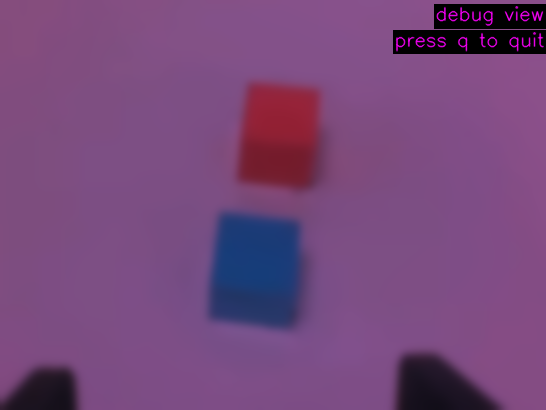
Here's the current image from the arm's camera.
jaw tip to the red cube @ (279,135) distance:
29.9 cm
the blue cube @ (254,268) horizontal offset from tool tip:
2.8 cm to the right
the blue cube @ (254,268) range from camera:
36.8 cm
